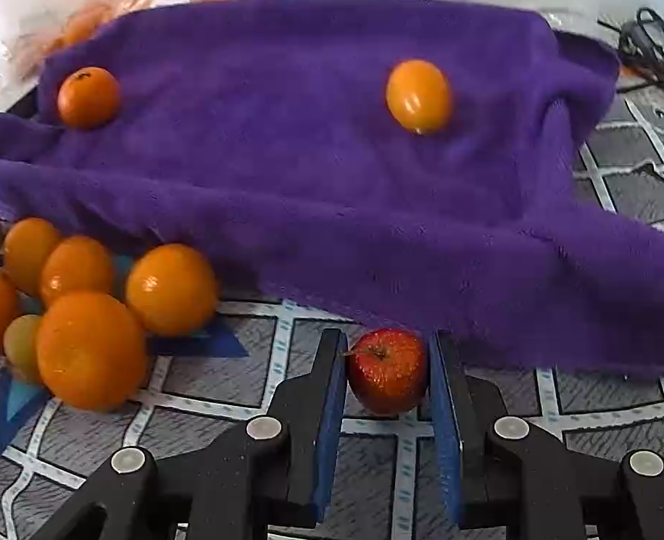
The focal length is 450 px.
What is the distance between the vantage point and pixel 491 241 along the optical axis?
0.382ft

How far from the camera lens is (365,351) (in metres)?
0.111

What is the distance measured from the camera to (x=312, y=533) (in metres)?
0.106

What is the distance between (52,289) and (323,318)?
103mm

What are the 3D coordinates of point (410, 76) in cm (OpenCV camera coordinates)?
(3.5, -8.9, 18.9)

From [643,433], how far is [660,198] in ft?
0.356

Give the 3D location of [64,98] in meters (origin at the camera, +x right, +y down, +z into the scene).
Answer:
(-0.170, -0.100, 0.227)

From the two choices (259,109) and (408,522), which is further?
(259,109)

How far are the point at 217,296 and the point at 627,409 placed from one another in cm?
13.8

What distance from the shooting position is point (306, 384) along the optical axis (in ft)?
0.309

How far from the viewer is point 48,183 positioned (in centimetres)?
16.7

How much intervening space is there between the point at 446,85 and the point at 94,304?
17.1cm

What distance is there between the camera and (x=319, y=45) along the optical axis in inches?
10.80

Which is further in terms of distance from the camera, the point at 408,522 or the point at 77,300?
the point at 77,300

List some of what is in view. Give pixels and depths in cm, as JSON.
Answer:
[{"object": "purple towel", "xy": [306, 171], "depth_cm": 19.2}]

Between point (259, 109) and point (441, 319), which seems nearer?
point (441, 319)

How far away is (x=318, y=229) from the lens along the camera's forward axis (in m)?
0.132

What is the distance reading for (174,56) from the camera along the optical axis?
11.64 inches
